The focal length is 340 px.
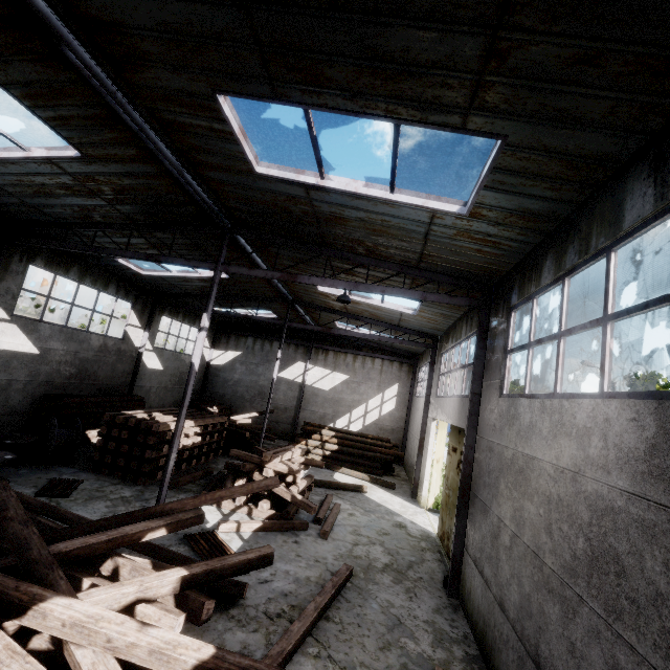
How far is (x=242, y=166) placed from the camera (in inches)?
280

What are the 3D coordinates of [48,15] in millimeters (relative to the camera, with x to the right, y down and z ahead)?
(-3980, -4445, 4656)

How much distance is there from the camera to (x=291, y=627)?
5.76m

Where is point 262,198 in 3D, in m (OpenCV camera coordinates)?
(-1.78, -3.35, 8.20)

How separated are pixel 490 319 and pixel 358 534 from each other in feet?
25.4

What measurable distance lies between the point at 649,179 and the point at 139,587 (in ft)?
27.1

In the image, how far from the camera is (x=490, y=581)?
6.37 meters

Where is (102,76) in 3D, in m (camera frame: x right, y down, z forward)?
(-3.87, -4.29, 5.57)

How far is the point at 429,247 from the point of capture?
8.18 metres

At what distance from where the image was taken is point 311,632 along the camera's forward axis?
19.8ft

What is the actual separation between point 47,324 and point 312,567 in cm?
1368

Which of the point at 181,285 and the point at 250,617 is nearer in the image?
the point at 250,617

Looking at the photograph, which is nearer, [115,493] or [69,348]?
[115,493]

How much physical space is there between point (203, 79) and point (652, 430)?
7.24 metres

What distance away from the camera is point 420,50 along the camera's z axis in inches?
148

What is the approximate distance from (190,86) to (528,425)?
26.0ft

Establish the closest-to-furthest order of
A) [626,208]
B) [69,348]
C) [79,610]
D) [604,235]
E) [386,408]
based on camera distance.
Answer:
1. [79,610]
2. [626,208]
3. [604,235]
4. [69,348]
5. [386,408]

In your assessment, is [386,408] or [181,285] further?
[386,408]

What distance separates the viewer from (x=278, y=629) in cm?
596

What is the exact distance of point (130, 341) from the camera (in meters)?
18.0

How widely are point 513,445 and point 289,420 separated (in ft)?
66.6

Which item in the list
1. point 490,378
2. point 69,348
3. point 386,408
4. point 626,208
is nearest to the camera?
point 626,208

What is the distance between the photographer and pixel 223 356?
2648 cm
